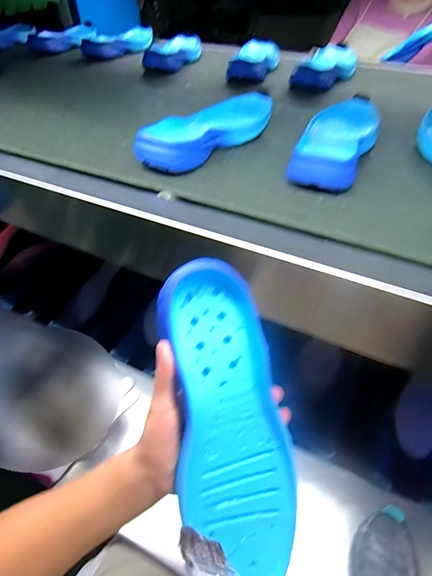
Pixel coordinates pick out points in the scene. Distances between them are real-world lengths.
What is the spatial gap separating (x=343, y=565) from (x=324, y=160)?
0.581 meters

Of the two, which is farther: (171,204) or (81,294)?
(81,294)

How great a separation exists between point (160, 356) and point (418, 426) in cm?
58.9

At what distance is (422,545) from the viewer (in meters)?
0.507

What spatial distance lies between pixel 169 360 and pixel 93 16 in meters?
1.303

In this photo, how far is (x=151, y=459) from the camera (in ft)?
0.914

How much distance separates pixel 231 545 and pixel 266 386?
0.123m

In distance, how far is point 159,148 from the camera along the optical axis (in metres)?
0.419

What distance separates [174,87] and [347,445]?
774mm

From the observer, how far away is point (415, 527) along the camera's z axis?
0.522 metres

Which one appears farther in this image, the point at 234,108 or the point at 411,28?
the point at 411,28

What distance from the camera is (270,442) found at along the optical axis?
291 mm

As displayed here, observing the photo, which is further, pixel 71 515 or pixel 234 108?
pixel 234 108

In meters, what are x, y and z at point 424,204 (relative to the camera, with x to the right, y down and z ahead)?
(0.241, -0.097, 0.404)

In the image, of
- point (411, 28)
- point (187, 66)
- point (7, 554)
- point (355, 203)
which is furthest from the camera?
point (411, 28)

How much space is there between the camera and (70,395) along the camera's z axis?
54.9 centimetres

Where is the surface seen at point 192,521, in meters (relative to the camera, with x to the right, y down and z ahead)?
(-0.019, 0.180, 0.272)

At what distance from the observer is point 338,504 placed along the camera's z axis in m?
0.560

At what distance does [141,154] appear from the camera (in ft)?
1.416

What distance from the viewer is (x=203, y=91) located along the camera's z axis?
2.369ft

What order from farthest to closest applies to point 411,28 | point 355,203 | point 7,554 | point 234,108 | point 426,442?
point 411,28, point 426,442, point 234,108, point 355,203, point 7,554

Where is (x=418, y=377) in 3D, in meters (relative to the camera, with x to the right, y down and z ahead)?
(0.376, 0.165, 0.651)

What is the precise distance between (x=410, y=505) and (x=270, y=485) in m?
0.409
